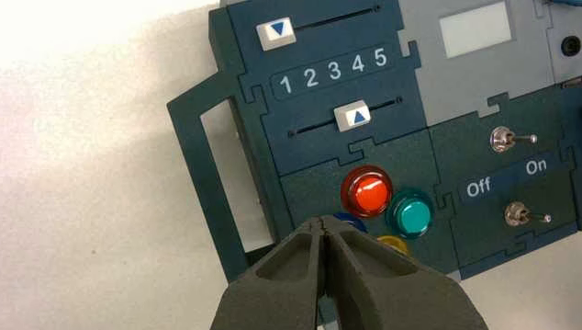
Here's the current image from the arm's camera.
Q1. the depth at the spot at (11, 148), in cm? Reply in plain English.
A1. 27.7 cm from the camera.

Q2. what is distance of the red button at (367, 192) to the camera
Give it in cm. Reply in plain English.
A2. Depth: 23.5 cm.

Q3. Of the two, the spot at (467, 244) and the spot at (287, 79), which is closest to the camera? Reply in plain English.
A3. Closer: the spot at (287, 79)

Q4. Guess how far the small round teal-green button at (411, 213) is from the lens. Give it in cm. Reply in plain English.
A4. Looks like 24.2 cm.

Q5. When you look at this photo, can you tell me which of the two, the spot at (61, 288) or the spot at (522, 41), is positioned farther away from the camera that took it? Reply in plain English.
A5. The spot at (61, 288) is deeper.

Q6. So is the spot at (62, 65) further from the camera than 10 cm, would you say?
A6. Yes.

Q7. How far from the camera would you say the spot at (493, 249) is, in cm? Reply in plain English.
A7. Estimated at 26.9 cm.

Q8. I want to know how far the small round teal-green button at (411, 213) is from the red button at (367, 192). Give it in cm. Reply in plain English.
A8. Roughly 3.2 cm in a straight line.

